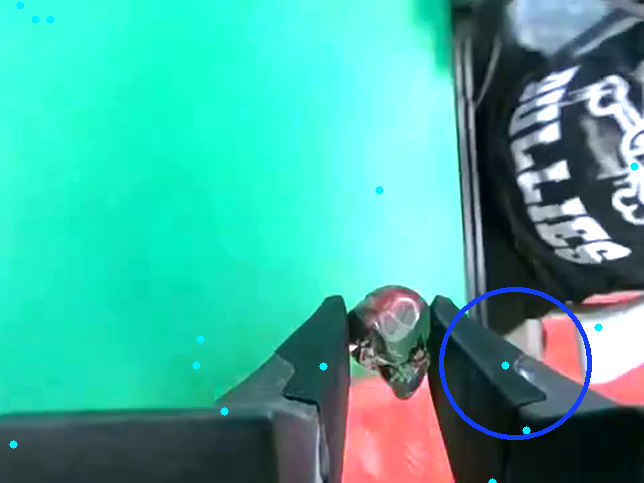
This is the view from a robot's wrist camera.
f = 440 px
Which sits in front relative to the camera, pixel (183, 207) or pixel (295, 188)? Pixel (183, 207)
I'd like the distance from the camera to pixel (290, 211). 23.0 centimeters
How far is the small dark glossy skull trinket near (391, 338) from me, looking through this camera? 9.2 centimeters
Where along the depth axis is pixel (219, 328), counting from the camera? 19.5 centimeters
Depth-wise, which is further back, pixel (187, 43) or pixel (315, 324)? Pixel (187, 43)
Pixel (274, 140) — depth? 23.2 centimeters
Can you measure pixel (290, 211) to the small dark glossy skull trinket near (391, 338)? 14.6 centimeters
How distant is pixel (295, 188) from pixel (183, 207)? 6.3 centimeters
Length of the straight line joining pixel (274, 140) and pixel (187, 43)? 6.0 centimeters
